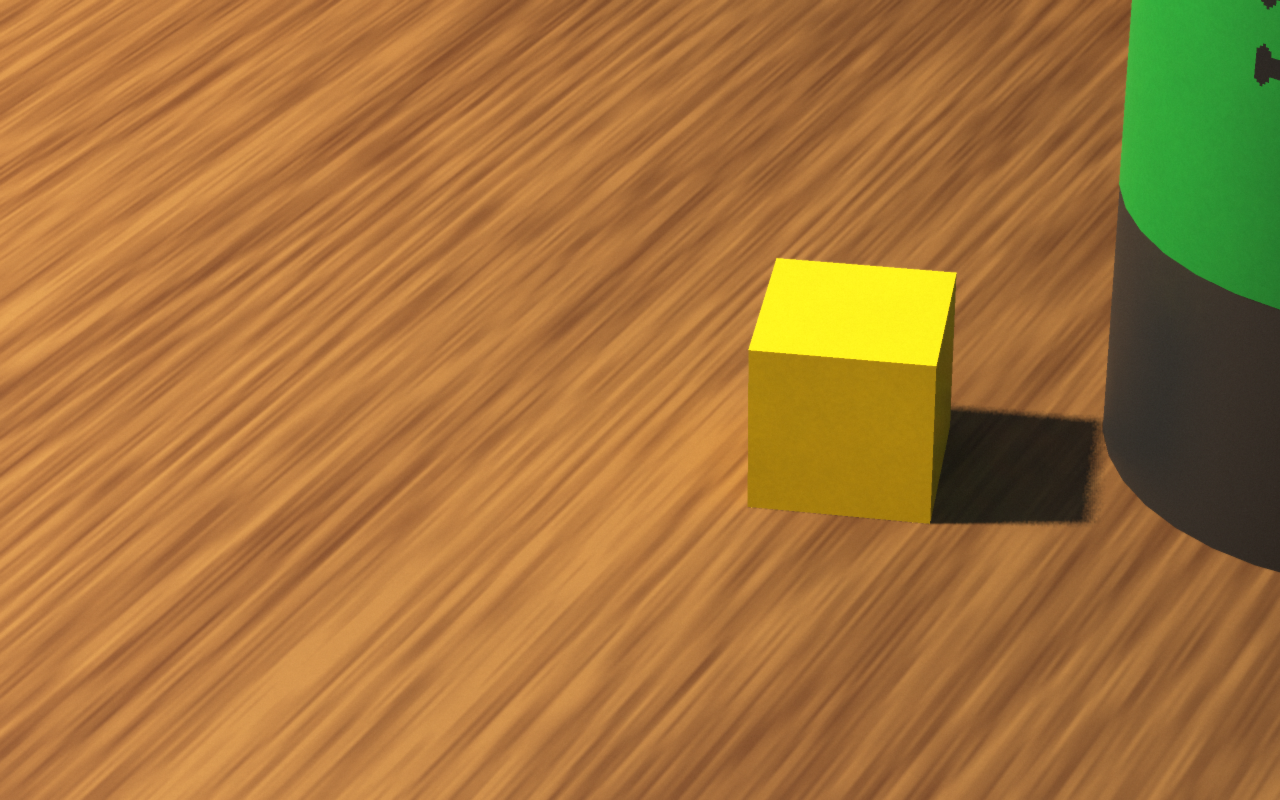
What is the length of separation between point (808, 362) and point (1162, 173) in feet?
0.175

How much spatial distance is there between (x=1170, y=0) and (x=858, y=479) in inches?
3.12

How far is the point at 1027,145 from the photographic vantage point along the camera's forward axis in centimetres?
56.7

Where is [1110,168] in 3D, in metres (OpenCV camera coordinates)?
(0.077, -0.038, 0.560)

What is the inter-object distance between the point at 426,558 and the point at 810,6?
18.2 cm

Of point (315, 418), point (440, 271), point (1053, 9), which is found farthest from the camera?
point (1053, 9)

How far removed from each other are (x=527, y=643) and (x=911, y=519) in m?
0.059

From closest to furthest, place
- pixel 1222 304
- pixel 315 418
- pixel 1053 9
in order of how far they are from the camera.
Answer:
pixel 1222 304 → pixel 315 418 → pixel 1053 9

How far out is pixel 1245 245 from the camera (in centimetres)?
44.1

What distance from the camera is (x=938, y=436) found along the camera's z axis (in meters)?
0.474

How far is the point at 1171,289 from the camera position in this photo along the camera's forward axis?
456mm

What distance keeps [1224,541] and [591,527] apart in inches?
3.39

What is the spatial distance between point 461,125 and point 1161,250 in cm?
15.8

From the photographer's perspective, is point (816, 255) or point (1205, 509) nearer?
point (1205, 509)

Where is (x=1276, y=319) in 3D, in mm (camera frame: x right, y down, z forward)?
(82, -10, 443)

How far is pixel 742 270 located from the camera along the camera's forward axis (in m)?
0.533

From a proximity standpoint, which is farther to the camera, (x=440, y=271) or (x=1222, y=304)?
(x=440, y=271)

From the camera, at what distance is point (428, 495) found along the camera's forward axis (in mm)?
480

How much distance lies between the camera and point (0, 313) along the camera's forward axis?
1.721 feet

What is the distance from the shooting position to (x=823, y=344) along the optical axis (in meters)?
0.465

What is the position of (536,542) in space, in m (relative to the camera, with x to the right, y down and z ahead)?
(-0.014, 0.019, 0.470)

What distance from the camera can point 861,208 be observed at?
550mm

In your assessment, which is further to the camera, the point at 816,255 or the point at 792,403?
the point at 816,255
